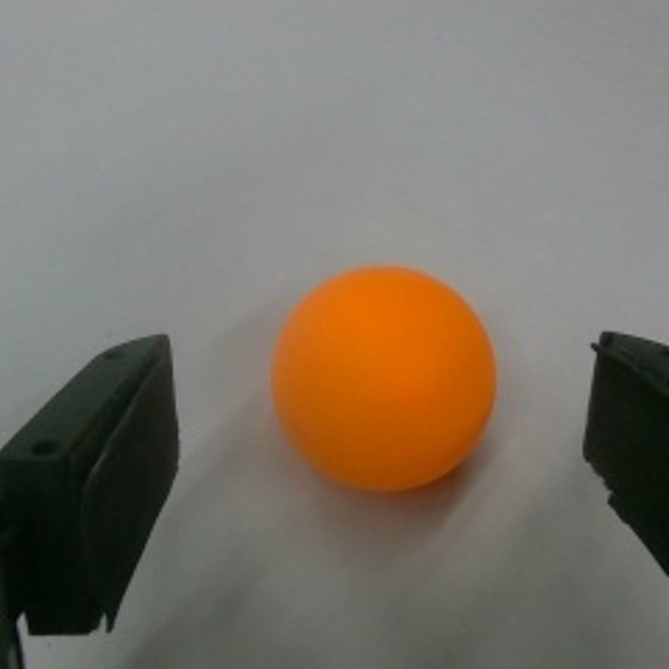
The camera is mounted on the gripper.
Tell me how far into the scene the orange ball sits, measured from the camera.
About 9.3 centimeters
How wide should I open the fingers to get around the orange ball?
About 3.7 centimeters
